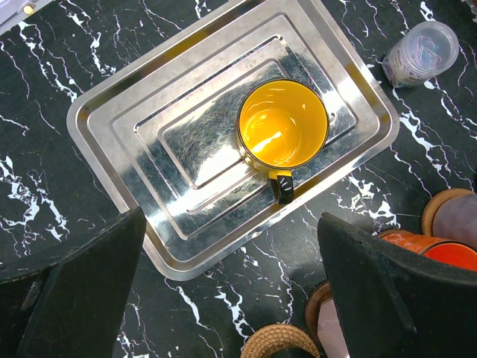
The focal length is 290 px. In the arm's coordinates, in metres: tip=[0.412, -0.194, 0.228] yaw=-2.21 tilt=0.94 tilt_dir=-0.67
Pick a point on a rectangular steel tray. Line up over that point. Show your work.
Rectangular steel tray: at (153, 128)
Spot straight below the gripper: (224, 208)
Offset right in the image ≈ -0.089 m
Offset up in the image ≈ 0.098 m
Image right, in the arm's axes = (cos(yaw), sin(yaw)) = (cos(-2.21), sin(-2.21)) = (-0.597, -0.803)
Image up, in the arm's axes = (-sin(yaw), cos(yaw)) = (0.803, -0.597)
Move = offset right · image right + offset up · image up = -0.089 · (-0.597, -0.803) + 0.098 · (0.803, -0.597) = (0.132, 0.013) m
Target = tip + move = (0.412, -0.194) + (0.132, 0.013) = (0.544, -0.181) m
Distance to move = √(0.132² + 0.013²) = 0.133 m
Already lined up (within 0.02 m)? 0.133 ≥ 0.02, so no
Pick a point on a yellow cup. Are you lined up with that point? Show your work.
Yellow cup: at (282, 119)
Spot straight below the gripper: (224, 208)
Offset right in the image ≈ 0.069 m
Offset up in the image ≈ 0.109 m
Image right, in the arm's axes = (cos(yaw), sin(yaw)) = (cos(-2.21), sin(-2.21)) = (-0.597, -0.803)
Image up, in the arm's axes = (-sin(yaw), cos(yaw)) = (0.803, -0.597)
Move = offset right · image right + offset up · image up = 0.069 · (-0.597, -0.803) + 0.109 · (0.803, -0.597) = (0.046, -0.120) m
Target = tip + move = (0.412, -0.194) + (0.046, -0.120) = (0.458, -0.314) m
Distance to move = √(0.046² + (-0.120)²) = 0.129 m
Lined up (within 0.02 m)? 0.129 ≥ 0.02, so no
